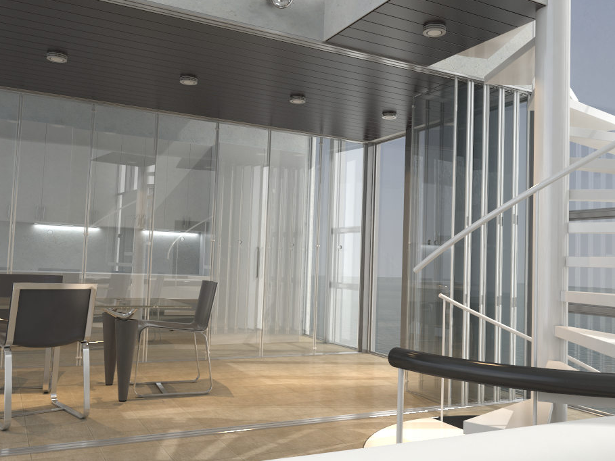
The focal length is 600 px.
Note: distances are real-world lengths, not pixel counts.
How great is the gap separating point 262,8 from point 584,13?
111 inches

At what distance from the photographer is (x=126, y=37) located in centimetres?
435

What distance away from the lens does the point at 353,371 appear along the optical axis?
20.5 feet

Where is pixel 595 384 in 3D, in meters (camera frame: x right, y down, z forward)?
(1.16, 0.62, 2.42)

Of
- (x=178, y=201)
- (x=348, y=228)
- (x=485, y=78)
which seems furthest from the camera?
(x=348, y=228)

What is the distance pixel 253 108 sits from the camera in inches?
245

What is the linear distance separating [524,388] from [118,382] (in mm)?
3191

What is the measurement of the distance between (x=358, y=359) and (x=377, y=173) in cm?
235

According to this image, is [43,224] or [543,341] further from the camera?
[43,224]

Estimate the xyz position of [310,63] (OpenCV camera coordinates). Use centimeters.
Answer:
(3, -133, 477)

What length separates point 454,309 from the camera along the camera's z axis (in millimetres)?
4953

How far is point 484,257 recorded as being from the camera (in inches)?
196

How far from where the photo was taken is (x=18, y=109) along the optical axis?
5903 mm

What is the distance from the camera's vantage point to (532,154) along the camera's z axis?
208 inches

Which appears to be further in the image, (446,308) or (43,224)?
(43,224)

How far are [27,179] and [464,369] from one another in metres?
4.87

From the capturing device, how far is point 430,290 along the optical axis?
5.08m

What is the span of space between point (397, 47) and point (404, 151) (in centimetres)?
291

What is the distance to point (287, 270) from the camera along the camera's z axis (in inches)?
282

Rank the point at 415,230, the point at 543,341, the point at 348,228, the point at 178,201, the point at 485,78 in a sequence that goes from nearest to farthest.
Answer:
1. the point at 543,341
2. the point at 485,78
3. the point at 415,230
4. the point at 178,201
5. the point at 348,228

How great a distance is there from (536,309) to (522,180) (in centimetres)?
290

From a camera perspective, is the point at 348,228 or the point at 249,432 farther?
the point at 348,228

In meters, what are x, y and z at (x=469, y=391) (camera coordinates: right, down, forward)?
(1.35, 1.34, 4.99)
